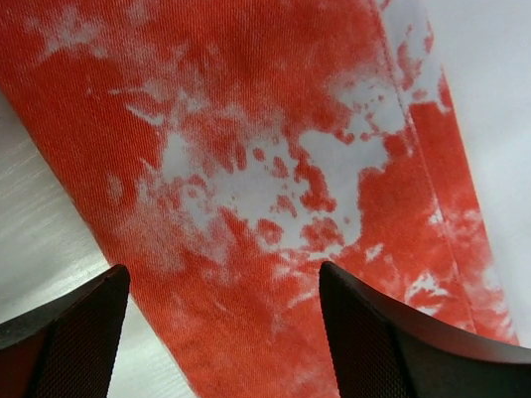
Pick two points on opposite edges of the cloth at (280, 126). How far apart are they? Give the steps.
Real size ≈ 15.2 cm
Opposite edges: (100, 245), (429, 29)
Apparent size = √((429 − 100)² + (245 − 29)²) = 394 px
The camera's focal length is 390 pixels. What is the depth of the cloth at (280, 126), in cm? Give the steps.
Distance = focal length × real size / apparent size = 390 × 15.2 / 394 = 15.0 cm
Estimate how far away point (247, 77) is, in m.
0.140
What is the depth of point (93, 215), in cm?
15.5
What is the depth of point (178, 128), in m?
0.147
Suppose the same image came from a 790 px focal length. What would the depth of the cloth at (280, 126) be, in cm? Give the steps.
Distance = focal length × real size / apparent size = 790 × 15.2 / 394 = 30.5 cm
